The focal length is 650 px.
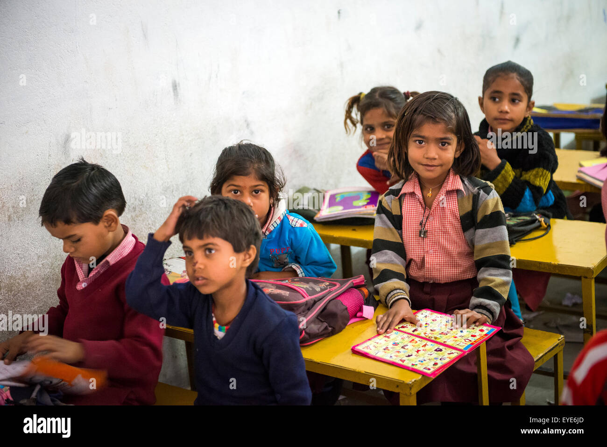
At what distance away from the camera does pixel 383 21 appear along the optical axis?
3.88 metres

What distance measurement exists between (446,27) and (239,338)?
3.46m

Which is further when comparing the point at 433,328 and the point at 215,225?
the point at 433,328

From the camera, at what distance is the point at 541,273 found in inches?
105

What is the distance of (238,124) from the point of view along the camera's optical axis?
301 cm

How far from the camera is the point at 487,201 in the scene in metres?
2.12

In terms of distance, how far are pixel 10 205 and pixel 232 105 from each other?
1132 millimetres

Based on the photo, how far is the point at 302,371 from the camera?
1641 millimetres

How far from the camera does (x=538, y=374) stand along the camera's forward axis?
3275 mm

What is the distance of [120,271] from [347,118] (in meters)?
1.76

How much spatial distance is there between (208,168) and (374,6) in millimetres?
1588

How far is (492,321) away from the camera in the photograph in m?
2.03

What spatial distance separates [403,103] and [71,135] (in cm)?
154

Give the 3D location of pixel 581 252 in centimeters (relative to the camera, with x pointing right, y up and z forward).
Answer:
(104, -11, 242)

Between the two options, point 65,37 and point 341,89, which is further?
point 341,89

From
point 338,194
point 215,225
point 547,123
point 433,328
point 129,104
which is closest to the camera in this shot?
point 215,225

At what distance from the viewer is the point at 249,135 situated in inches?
121

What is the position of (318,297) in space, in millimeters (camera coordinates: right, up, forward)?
(48, -232, 2037)

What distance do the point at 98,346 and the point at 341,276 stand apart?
6.79 feet

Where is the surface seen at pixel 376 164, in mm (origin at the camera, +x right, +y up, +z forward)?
(345, 280, 3080)

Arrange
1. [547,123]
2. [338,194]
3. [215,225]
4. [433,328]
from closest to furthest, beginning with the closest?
1. [215,225]
2. [433,328]
3. [338,194]
4. [547,123]

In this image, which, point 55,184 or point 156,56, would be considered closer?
point 55,184

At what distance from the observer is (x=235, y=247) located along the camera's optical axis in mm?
1643
